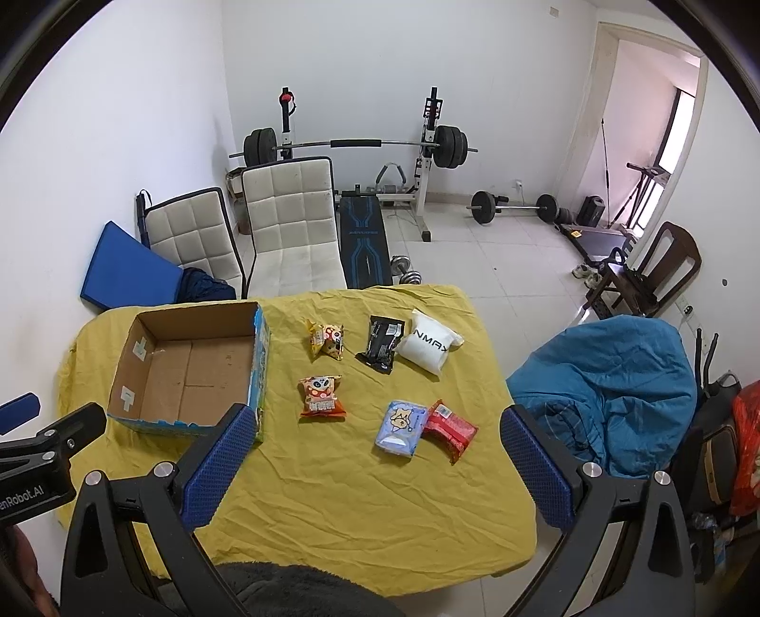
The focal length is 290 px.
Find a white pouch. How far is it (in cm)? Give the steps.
Location: (429, 348)
Endpoints: (416, 364), (440, 322)
Apparent size = sqrt((440 - 416)^2 + (364 - 322)^2) = 48 px
True size ≈ 10.3 cm
Distance = focal length * true size / apparent size = 290 * 10.3 / 48 = 62.2 cm
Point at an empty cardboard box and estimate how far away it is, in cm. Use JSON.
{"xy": [190, 375], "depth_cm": 54.6}
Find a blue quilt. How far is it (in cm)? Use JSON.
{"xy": [613, 385], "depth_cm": 68.7}
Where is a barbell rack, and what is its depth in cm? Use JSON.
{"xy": [356, 143], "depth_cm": 165.0}
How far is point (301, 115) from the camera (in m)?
1.658
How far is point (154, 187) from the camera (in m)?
0.924
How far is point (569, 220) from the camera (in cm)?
239.4
